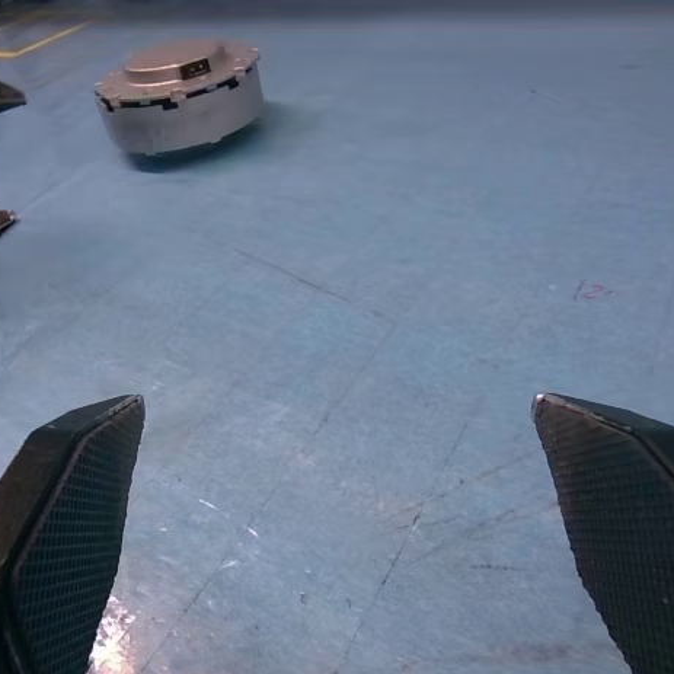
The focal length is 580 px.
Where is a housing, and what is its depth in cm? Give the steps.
Pixel: (179, 101)
Edge pixels: (98, 109), (259, 85)
Size in the image = √((259 - 98)² + (109 - 85)²) = 163 px
True size ≈ 9.1 cm
Depth = focal length · true size / size in the image = 580 · 9.1 / 163 = 32.4 cm
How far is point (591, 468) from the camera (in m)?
0.086
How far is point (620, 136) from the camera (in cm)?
26.9
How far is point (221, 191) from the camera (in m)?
0.299
